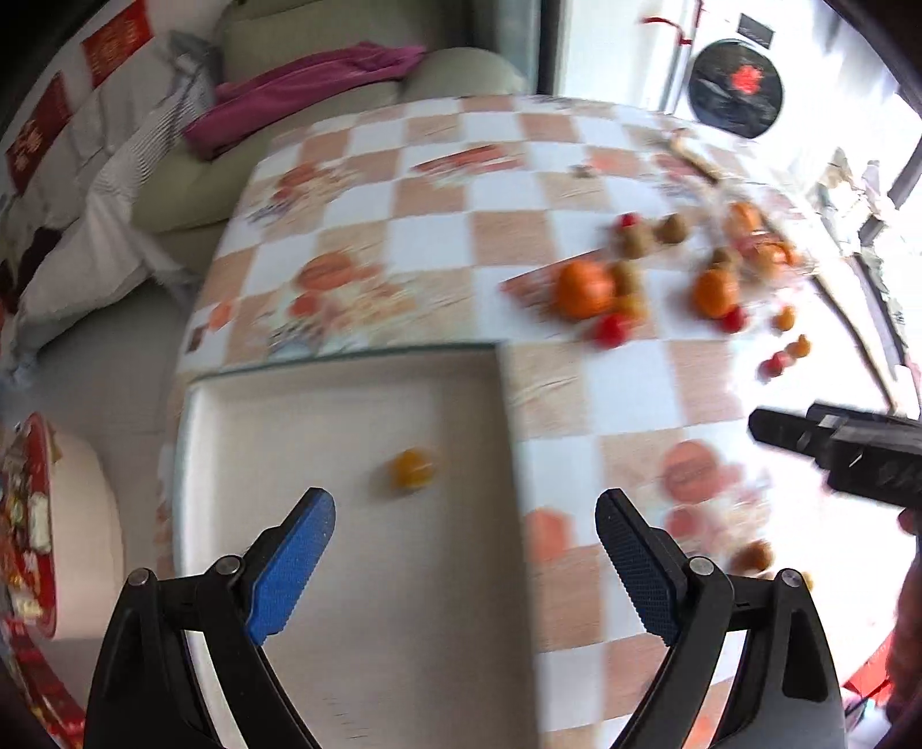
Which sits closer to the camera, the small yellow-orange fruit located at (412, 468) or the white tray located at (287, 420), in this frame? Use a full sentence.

Between the small yellow-orange fruit located at (412, 468) and the white tray located at (287, 420), the lens is nearest to the small yellow-orange fruit.

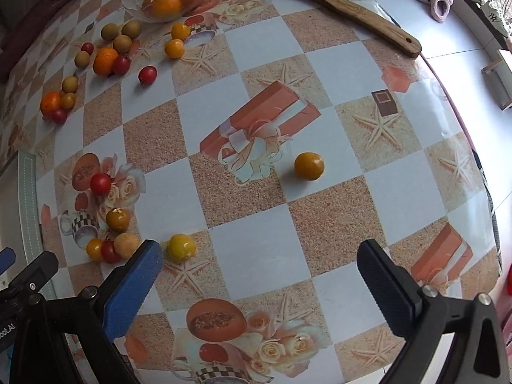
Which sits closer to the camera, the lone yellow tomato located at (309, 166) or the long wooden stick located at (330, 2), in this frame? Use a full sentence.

Between the lone yellow tomato located at (309, 166) and the long wooden stick located at (330, 2), the lens is nearest to the lone yellow tomato.

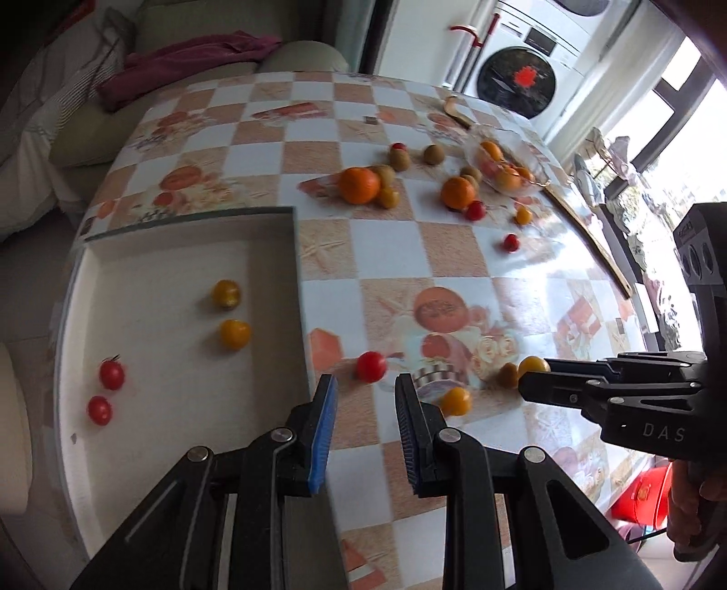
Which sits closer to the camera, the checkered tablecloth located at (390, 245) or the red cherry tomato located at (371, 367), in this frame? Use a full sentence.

Between the checkered tablecloth located at (390, 245) and the red cherry tomato located at (371, 367), the lens is nearest to the red cherry tomato.

